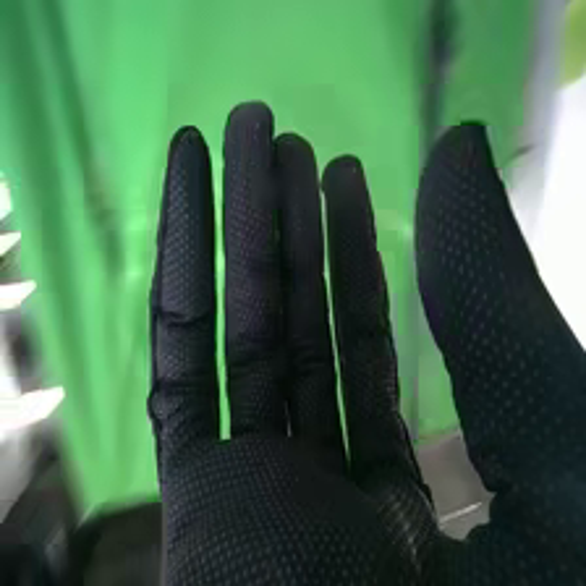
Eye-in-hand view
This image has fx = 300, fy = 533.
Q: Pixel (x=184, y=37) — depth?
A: Pixel (x=184, y=37) is at a depth of 39.2 inches.
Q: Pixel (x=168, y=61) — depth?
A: Pixel (x=168, y=61) is at a depth of 39.4 inches.
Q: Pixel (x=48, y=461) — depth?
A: Pixel (x=48, y=461) is at a depth of 114.5 inches.
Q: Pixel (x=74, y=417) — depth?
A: Pixel (x=74, y=417) is at a depth of 46.1 inches.
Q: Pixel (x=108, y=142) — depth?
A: Pixel (x=108, y=142) is at a depth of 39.8 inches.
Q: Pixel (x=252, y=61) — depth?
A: Pixel (x=252, y=61) is at a depth of 41.9 inches.
